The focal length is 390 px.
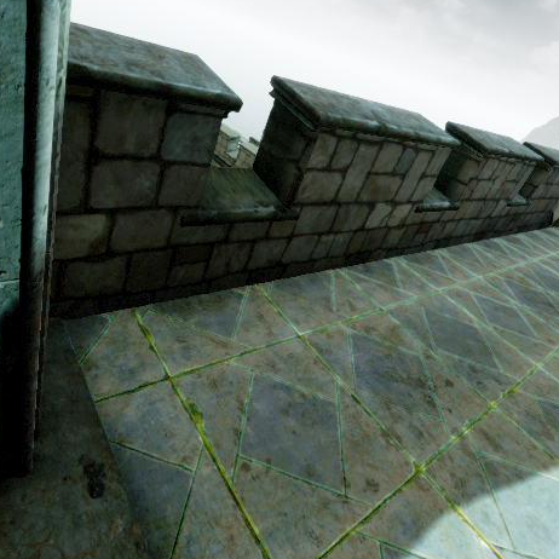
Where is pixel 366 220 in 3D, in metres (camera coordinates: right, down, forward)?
(0.93, -0.66, 4.24)

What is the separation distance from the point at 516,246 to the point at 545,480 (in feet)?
19.1

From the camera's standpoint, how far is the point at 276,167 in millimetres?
3299

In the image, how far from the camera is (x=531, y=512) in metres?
2.70

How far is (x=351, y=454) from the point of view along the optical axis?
254 cm

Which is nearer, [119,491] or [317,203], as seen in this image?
[119,491]

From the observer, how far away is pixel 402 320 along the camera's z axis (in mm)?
4047

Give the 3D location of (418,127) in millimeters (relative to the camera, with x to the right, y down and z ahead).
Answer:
(1428, -1590, 3966)

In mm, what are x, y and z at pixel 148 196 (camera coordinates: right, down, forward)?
(-829, -528, 2343)

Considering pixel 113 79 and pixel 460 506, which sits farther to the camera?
pixel 460 506

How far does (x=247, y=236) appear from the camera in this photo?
3.16 meters

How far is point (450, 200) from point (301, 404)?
13.4 feet

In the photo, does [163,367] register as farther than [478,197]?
No

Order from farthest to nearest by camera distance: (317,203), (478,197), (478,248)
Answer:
1. (478,248)
2. (478,197)
3. (317,203)

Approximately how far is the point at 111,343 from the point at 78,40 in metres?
1.81

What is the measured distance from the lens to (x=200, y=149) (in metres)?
2.36

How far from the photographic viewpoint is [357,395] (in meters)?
2.97

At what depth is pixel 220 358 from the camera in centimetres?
278

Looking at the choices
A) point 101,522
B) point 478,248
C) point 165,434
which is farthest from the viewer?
point 478,248

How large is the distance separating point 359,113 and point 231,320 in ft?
6.94

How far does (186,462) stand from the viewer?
2.12 m

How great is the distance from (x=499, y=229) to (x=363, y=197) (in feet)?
16.1

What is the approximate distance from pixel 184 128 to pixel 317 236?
1.93 meters
